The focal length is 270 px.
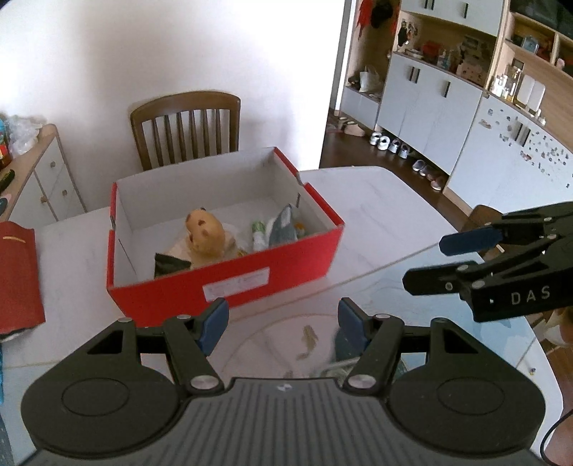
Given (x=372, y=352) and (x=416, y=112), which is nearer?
(x=372, y=352)

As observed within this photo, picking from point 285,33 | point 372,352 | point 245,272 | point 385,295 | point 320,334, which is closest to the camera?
point 372,352

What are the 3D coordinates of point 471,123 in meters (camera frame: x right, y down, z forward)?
(1.416, -0.866, 1.506)

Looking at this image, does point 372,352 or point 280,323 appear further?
point 280,323

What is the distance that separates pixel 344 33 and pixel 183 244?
299.1cm

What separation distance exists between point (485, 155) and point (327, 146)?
1.420 metres

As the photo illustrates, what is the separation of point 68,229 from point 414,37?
2895 mm

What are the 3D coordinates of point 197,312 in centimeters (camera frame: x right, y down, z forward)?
(-10.7, 9.3, 31.8)

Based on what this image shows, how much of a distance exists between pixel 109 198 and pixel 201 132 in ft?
1.769

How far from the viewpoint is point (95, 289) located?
0.337 metres

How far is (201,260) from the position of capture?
0.356 meters

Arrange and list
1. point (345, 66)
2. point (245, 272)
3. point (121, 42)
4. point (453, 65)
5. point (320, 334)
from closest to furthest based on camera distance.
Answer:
point (245, 272) < point (320, 334) < point (121, 42) < point (453, 65) < point (345, 66)

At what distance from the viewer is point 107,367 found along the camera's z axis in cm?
5.7

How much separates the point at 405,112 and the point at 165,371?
255.5 centimetres

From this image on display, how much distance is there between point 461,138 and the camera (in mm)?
1642

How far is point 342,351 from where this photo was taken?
316 mm

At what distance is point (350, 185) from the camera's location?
22.56 inches

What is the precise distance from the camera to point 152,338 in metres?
0.085

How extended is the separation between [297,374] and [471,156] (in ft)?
6.887

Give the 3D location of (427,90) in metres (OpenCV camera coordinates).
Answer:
(1.206, -1.237, 1.748)

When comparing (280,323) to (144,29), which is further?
(144,29)

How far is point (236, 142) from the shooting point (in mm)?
1092

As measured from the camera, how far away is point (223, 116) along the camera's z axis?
1019mm
